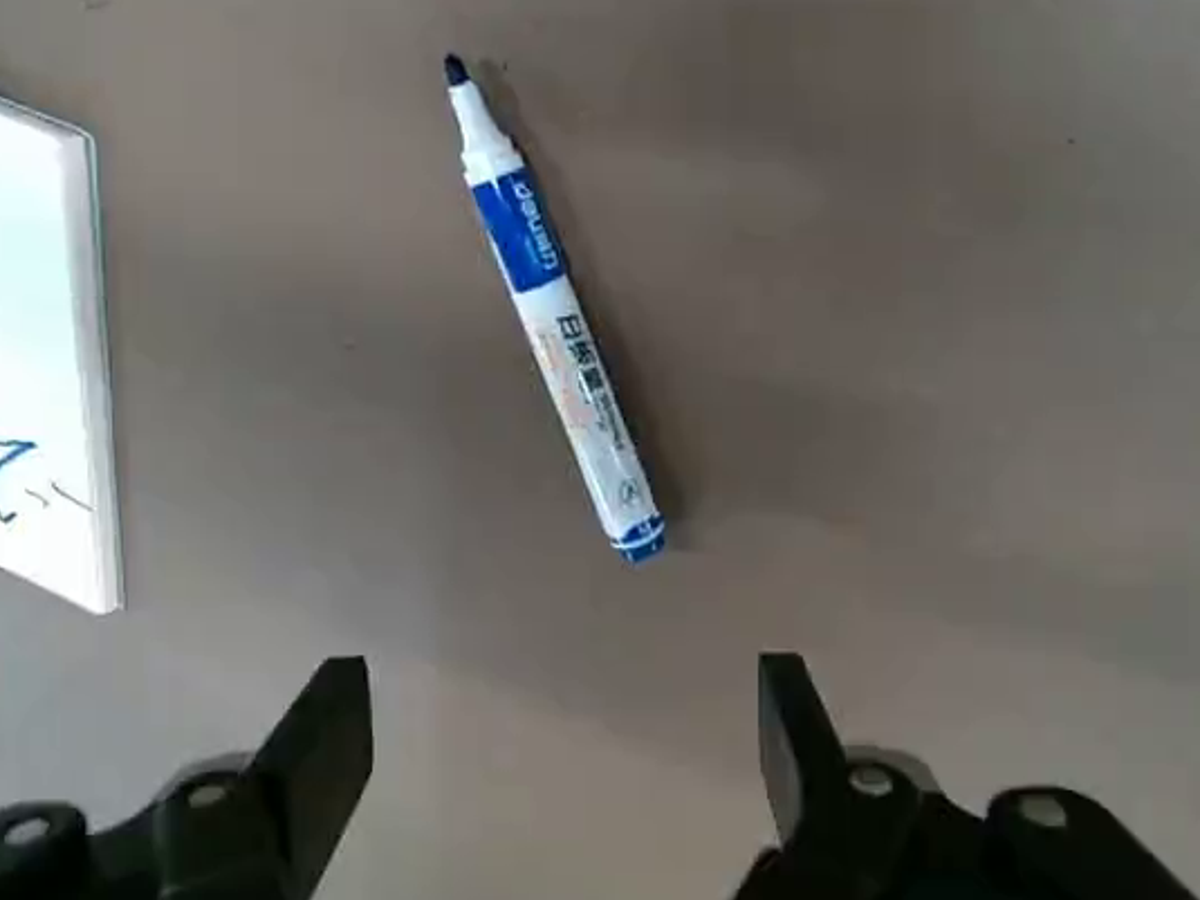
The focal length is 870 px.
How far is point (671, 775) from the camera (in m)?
0.281
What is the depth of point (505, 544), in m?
0.269
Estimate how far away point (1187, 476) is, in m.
0.184
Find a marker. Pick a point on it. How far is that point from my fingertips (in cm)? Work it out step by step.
Where the fingertips would meet: pixel (569, 676), depth ≈ 15.6 cm
Marker: pixel (557, 335), depth ≈ 21.3 cm
Forward = object depth - fingertip depth = 21.3 - 15.6 = 5.7 cm
Right of the fingertips ≈ -0.6 cm
Down from the fingertips ≈ -6.4 cm
Total distance = √(forward² + right² + down²) = √(5.7² + (-0.6)² + (-6.4)²) = 8.6 cm
